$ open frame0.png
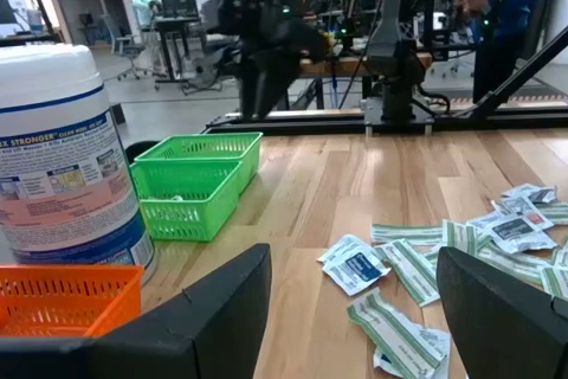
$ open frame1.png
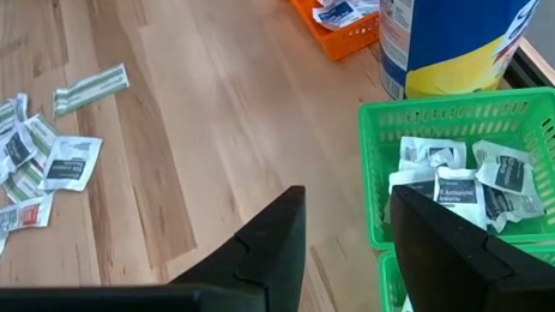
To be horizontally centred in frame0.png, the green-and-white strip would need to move left.
